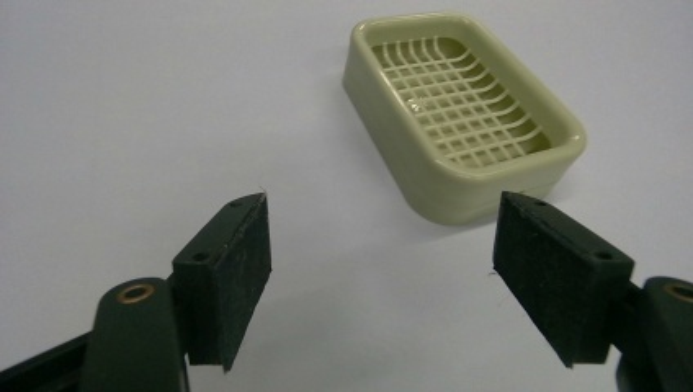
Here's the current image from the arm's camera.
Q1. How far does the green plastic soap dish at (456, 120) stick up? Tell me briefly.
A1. Its top is 0.032 m up.

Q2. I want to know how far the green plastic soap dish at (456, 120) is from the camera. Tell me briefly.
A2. Roughly 0.183 m.

